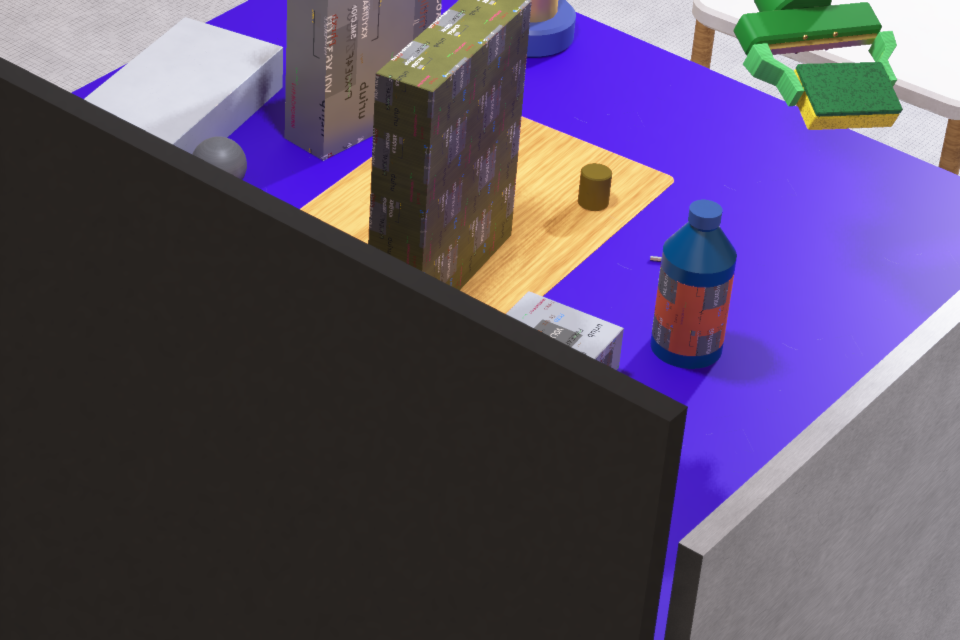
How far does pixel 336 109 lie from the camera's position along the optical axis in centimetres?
247.6

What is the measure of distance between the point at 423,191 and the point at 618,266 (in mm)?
287

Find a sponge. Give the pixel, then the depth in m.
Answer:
[846, 96], 2.228 m

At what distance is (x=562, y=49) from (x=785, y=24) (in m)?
0.486

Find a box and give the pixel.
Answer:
[450, 140]

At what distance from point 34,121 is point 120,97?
29.21 inches

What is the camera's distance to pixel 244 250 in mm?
1657

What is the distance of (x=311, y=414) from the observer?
5.552 feet

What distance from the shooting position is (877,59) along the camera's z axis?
230.0 cm

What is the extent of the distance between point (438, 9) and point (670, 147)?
28.6 cm

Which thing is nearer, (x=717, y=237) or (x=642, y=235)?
(x=717, y=237)

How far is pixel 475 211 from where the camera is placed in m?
2.297

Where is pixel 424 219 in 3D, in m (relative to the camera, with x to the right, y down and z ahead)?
(-0.050, -0.091, 2.189)

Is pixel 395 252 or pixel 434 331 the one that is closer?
pixel 434 331

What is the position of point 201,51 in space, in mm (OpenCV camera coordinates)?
(-296, -285, 2561)

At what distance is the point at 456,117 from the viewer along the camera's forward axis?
7.143 ft

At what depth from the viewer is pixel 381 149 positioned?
2170mm

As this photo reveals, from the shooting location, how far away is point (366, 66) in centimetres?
248.2

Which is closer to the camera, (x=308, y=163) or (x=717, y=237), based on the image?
(x=717, y=237)
